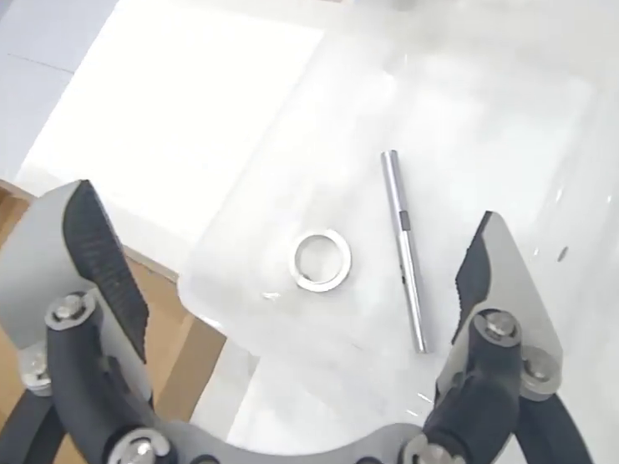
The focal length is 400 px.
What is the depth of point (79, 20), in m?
1.370
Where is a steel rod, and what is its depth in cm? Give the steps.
Pixel: (403, 247)
Edges: (388, 150), (425, 353)
Span in the image = sqrt((425 - 388)^2 + (353 - 150)^2) = 206 px
Physical span ≈ 14.9 cm
Distance from the camera = focal length * physical span / span in the image = 400 * 14.9 / 206 = 28.9 cm
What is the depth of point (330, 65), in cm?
33.9
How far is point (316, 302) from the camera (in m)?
0.301
